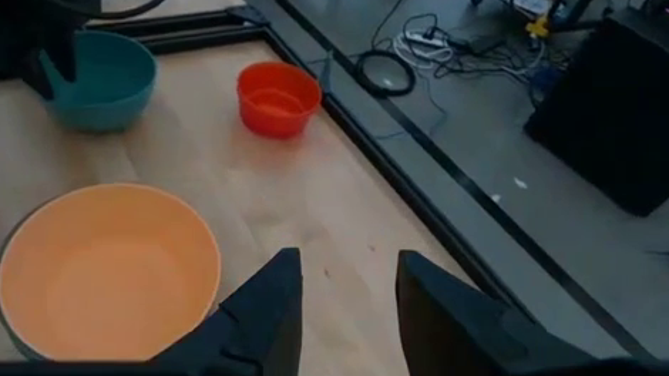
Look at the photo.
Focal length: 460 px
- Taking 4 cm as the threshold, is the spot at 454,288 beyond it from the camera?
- Yes
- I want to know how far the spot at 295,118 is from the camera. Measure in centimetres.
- 62.8 cm
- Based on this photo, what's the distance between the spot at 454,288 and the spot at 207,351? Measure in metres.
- 0.044 m
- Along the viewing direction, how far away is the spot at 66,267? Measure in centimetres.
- 39.8 cm
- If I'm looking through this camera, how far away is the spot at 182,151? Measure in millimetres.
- 590 mm
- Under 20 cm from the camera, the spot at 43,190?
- No
